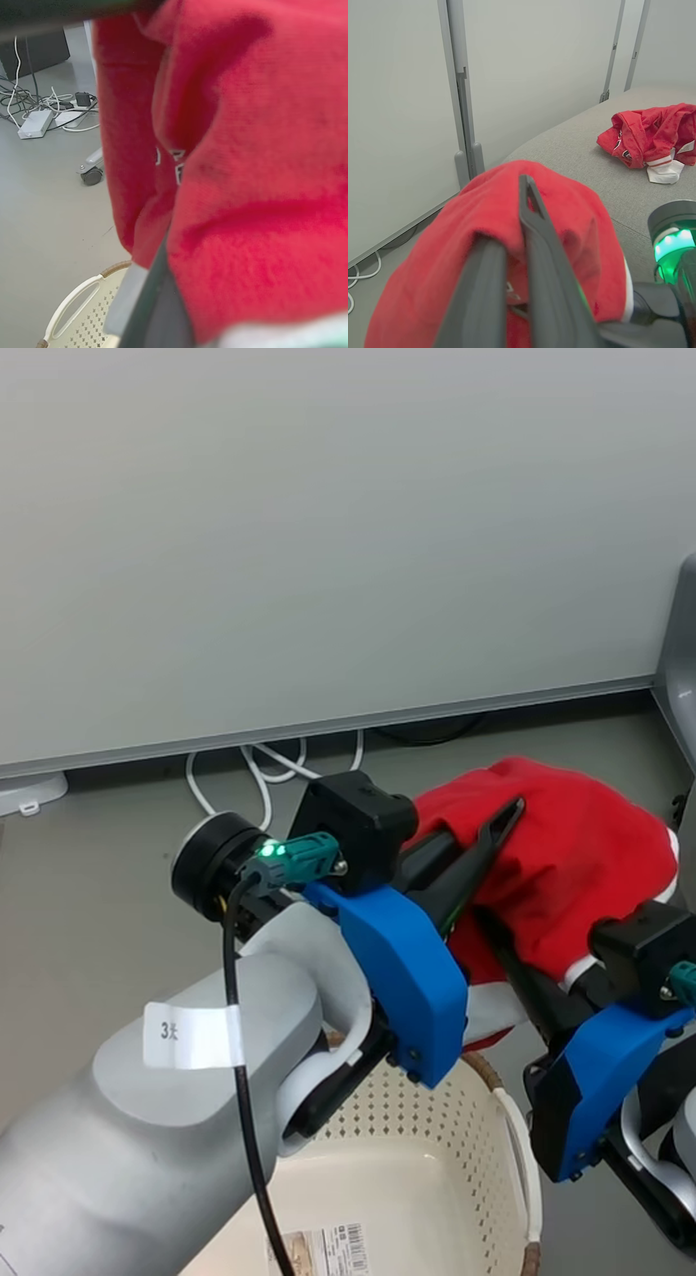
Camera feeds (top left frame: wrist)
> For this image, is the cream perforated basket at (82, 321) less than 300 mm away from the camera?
No
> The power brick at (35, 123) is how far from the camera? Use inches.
48.2 in
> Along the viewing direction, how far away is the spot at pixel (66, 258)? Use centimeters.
69.4 cm
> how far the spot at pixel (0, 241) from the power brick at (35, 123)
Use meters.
0.628 m
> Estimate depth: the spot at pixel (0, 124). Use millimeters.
1288 mm
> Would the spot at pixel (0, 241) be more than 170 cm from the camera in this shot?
No
